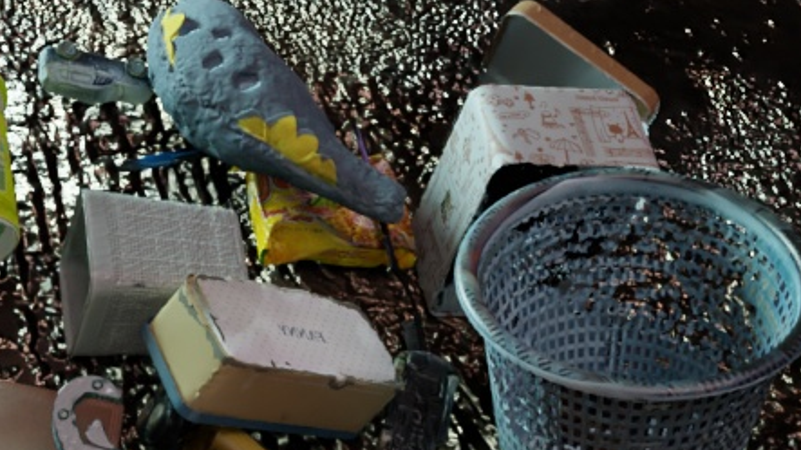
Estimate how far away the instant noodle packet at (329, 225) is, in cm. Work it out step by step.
Edges: (248, 219), (411, 225)
Actual span parallel to the image plane ≈ 12.3 cm
Span in pixels = √((411 - 248)² + (225 - 219)²) = 163 px
Focal length ≈ 1660 px
Distance = focal length · actual span / span in pixels = 1660 · 12.3 / 163 = 125.3 cm
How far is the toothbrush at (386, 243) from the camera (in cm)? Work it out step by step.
Edges: (364, 131), (418, 351)
Actual span parallel to the image plane ≈ 16.7 cm
Span in pixels = √((418 - 364)² + (351 - 131)²) = 227 px
Distance = focal length · actual span / span in pixels = 1660 · 16.7 / 227 = 122.1 cm
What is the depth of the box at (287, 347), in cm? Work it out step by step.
Edges: (145, 342), (397, 373)
Actual span parallel to the image plane ≈ 16.9 cm
Span in pixels = √((397 - 145)² + (373 - 342)²) = 254 px
Distance = focal length · actual span / span in pixels = 1660 · 16.9 / 254 = 110.4 cm
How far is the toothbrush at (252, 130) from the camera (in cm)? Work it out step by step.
Edges: (118, 165), (337, 172)
Actual span parallel to the image plane ≈ 17.1 cm
Span in pixels = √((337 - 118)² + (172 - 165)²) = 219 px
Distance = focal length · actual span / span in pixels = 1660 · 17.1 / 219 = 129.6 cm
